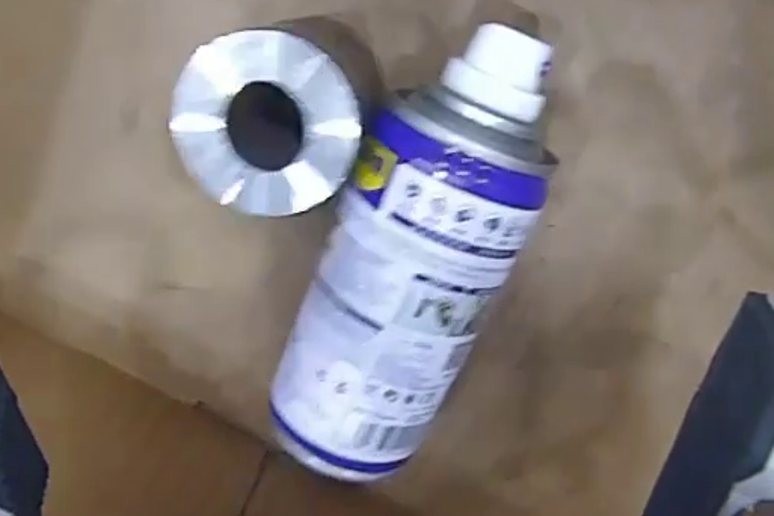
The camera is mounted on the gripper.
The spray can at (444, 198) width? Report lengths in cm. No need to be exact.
4 centimetres

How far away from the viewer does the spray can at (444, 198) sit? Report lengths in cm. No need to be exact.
17 centimetres

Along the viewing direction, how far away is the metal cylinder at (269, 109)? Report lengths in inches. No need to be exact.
7 inches

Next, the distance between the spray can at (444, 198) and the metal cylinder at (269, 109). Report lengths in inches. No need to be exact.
2 inches

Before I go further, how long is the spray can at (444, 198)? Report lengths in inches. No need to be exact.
5 inches

